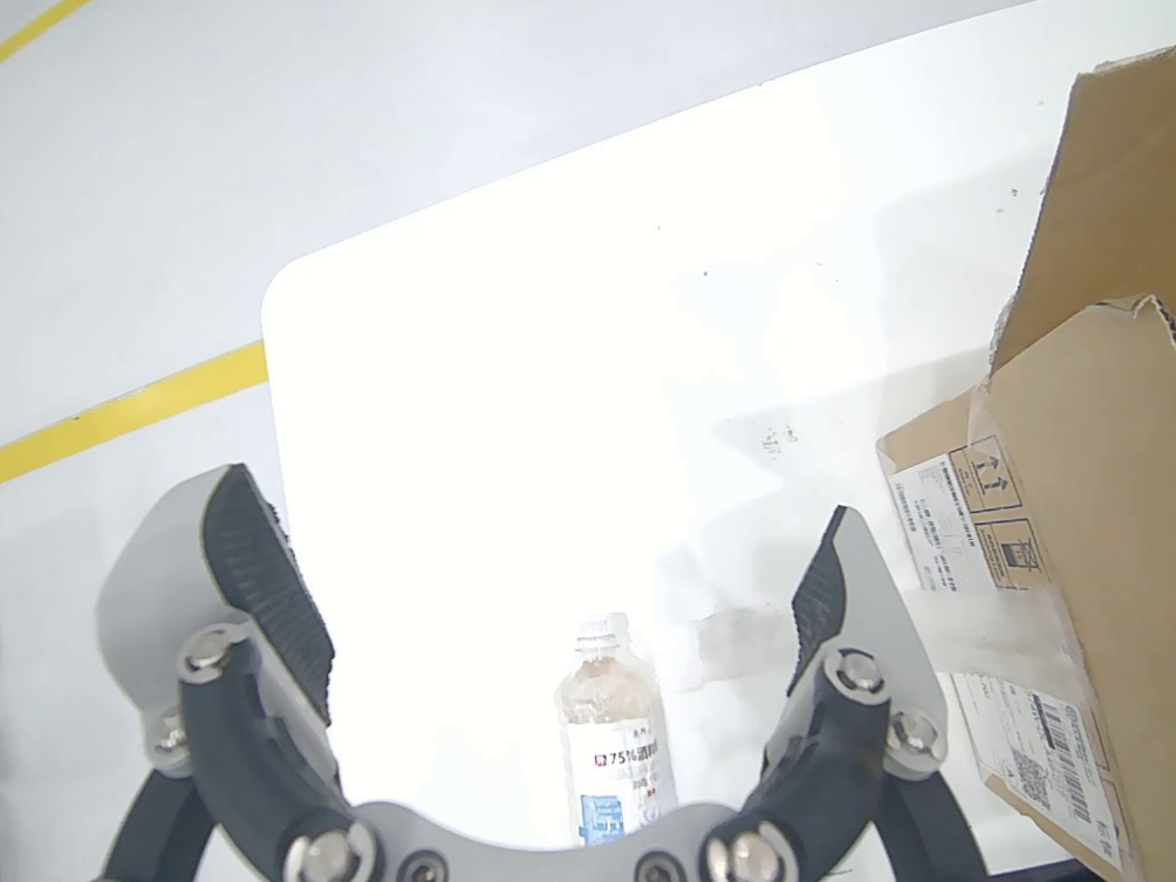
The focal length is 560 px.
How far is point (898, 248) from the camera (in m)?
0.40
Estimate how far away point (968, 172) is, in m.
0.39
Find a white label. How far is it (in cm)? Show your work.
Position in the image: (616, 764)
Opposite edges: (572, 784), (663, 776)
Apparent size = √((663 − 572)² + (784 − 776)²) = 91 px
Real size ≈ 5.8 cm
Depth = focal length × real size ÷ apparent size = 560 × 5.8 ÷ 91 = 35.7 cm
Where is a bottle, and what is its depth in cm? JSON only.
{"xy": [610, 712], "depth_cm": 35.7}
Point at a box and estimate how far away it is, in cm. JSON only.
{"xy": [1153, 343], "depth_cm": 12.6}
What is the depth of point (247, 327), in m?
1.25
